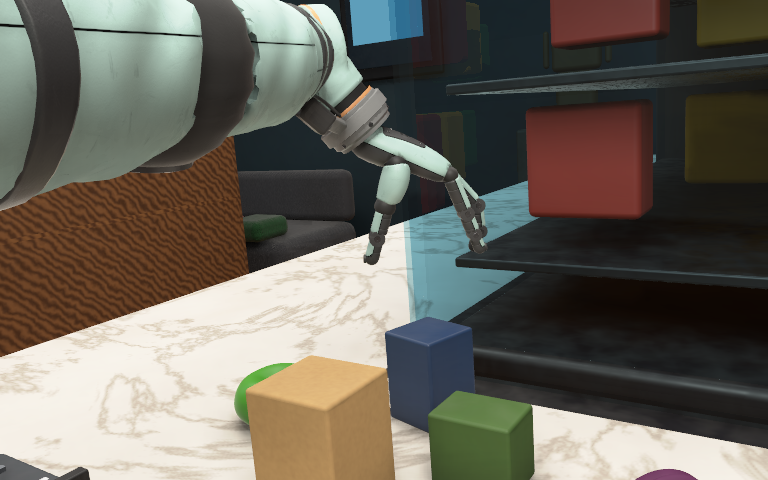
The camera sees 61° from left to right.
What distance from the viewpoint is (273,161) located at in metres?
6.41

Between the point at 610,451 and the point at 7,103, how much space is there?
52.2 centimetres

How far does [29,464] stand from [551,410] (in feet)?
1.60

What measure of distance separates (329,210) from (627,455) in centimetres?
496.5

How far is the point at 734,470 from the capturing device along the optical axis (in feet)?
1.67

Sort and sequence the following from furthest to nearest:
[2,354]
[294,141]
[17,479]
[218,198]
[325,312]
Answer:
[294,141], [218,198], [2,354], [325,312], [17,479]

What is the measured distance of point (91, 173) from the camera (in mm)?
219

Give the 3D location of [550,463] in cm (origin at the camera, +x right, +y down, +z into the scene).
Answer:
(13.6, 18.3, 53.7)

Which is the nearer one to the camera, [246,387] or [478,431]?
[478,431]

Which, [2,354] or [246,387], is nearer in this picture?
[246,387]

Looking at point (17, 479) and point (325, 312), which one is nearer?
point (17, 479)

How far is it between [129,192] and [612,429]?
298.9 cm

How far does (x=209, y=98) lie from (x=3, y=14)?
0.10 meters

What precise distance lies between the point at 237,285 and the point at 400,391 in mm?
661

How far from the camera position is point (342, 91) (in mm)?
539

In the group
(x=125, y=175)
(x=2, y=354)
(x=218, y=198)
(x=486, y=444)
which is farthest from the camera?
(x=218, y=198)

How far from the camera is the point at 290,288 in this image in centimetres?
116.2

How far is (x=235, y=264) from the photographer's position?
3781 mm

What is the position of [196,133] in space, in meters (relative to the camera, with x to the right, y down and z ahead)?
(-0.075, -0.043, 0.264)

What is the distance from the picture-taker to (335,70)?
1.756ft

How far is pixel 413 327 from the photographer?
0.63m

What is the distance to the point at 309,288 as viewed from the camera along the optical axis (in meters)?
1.15

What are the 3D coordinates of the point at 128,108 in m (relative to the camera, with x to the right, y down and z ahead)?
(-0.082, -0.042, 0.210)
